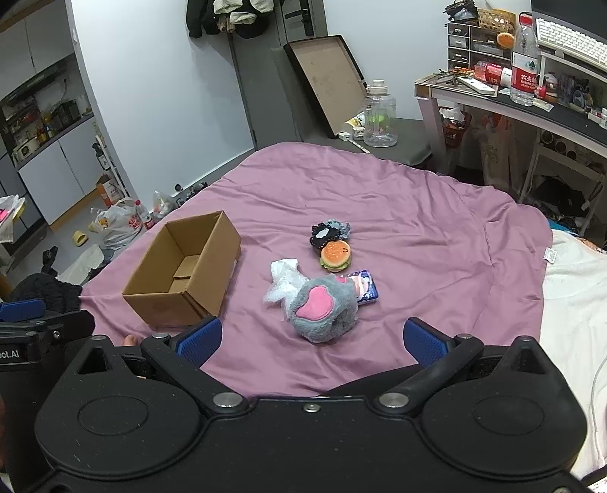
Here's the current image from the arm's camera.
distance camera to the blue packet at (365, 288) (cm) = 42.0
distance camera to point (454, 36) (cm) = 62.0
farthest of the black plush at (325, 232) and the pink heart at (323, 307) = black plush
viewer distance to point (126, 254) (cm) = 63.3
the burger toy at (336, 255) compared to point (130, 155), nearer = burger toy at (336, 255)
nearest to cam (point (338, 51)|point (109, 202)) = point (338, 51)
